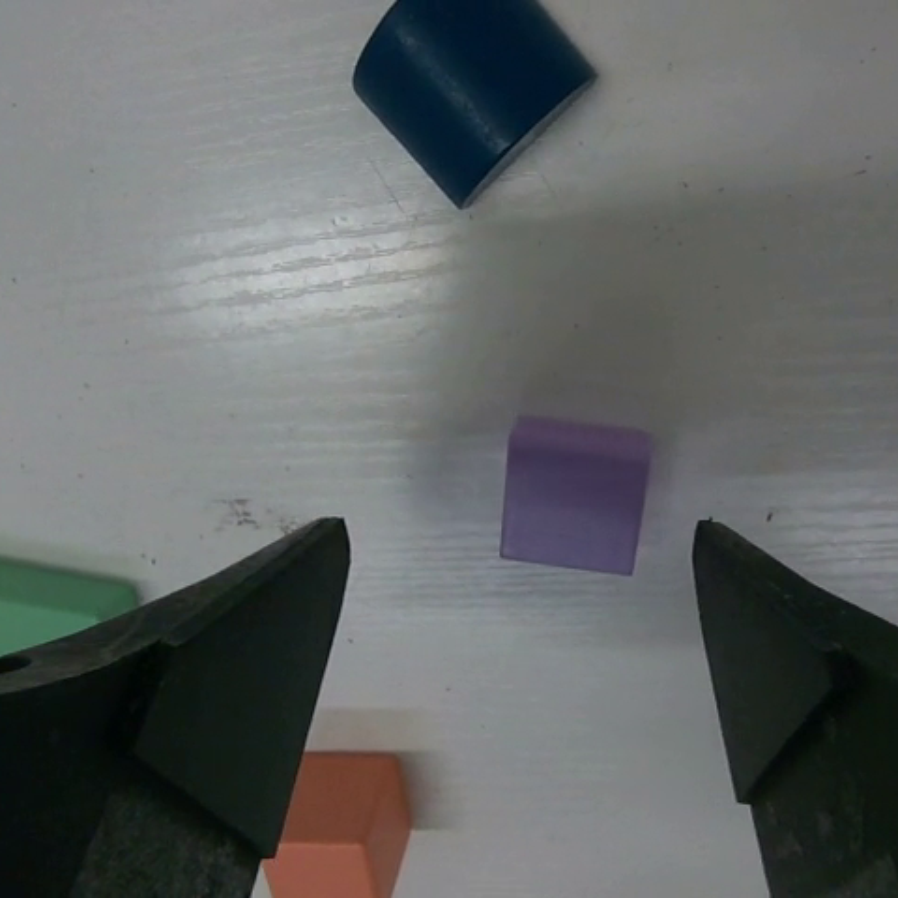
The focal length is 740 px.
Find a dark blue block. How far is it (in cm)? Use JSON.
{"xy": [470, 79], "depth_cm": 12.6}
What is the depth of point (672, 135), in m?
0.140
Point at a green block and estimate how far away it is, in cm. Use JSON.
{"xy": [15, 603], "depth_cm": 18.2}
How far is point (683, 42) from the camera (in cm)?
13.4
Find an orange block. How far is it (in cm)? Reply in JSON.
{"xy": [333, 824], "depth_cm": 18.5}
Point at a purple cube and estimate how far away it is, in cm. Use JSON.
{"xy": [577, 494], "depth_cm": 15.3}
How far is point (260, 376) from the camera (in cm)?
16.7
